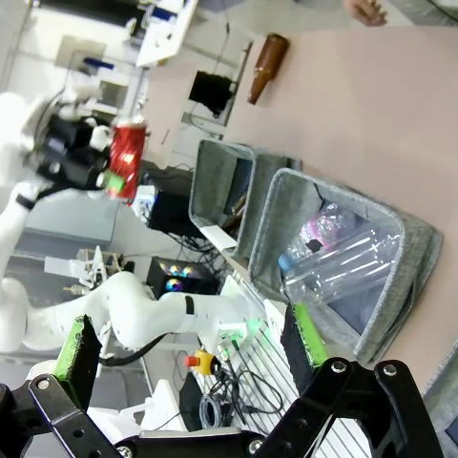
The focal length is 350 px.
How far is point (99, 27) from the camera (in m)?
4.731
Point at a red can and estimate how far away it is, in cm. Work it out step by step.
Pixel: (126, 157)
Edge pixels: (120, 197), (131, 117)
Apparent size = √((131 - 120)² + (197 - 117)²) = 81 px
Actual size ≈ 13.1 cm
Depth = focal length × actual size / apparent size = 350 × 13.1 / 81 = 56.6 cm
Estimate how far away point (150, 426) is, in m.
1.097
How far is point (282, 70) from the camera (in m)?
0.758
